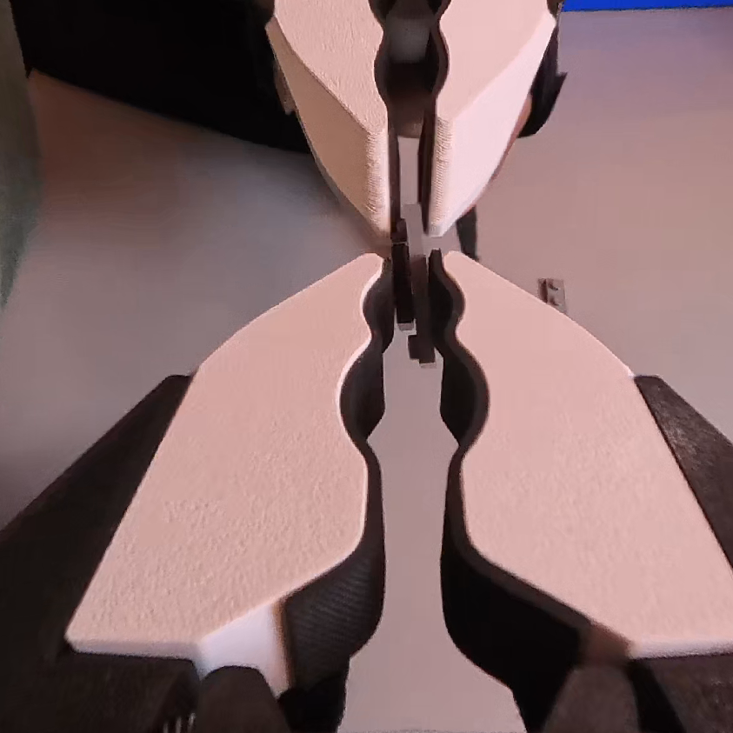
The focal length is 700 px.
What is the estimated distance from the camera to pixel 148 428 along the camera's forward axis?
9.1 centimetres

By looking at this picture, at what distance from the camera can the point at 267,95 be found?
0.299 metres

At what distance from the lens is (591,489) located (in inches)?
3.08

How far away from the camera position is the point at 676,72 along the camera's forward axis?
385mm

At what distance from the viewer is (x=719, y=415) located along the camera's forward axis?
273mm

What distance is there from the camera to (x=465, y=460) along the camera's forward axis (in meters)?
0.083

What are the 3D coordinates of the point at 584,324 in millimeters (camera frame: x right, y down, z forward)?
(93, -19, 285)

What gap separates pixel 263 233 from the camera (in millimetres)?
282

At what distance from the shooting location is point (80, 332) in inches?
9.85

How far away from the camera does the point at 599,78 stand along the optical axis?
0.370 m
